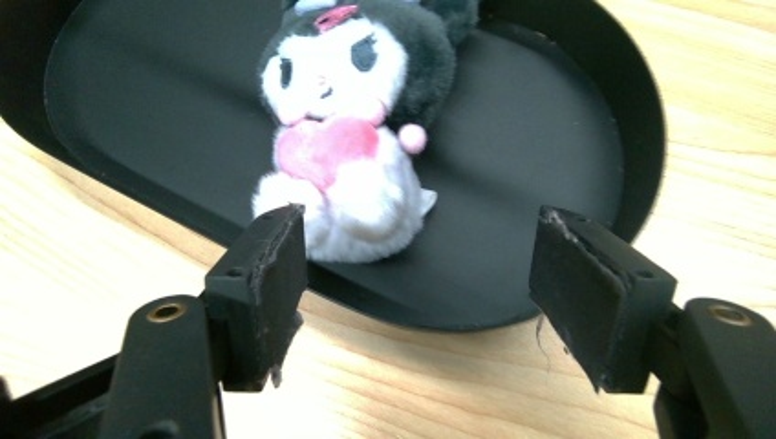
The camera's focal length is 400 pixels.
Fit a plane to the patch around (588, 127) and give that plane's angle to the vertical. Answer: about 86 degrees
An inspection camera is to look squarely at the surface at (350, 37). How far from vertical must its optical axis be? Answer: about 13 degrees
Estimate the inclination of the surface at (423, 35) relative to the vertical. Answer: about 55 degrees
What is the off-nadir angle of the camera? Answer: about 19 degrees
